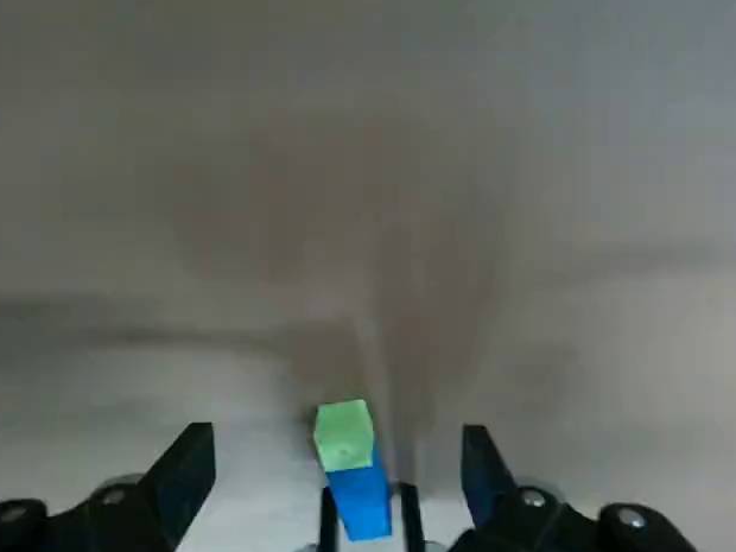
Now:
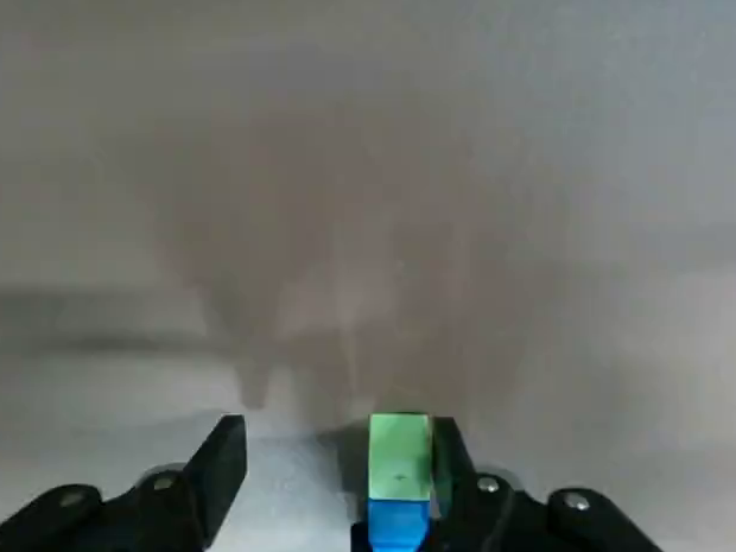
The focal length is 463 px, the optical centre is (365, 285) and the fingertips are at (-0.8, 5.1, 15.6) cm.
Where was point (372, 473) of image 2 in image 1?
[322, 451]
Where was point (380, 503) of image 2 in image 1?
[334, 474]
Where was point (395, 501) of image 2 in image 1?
[344, 471]
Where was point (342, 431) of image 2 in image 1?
[310, 411]
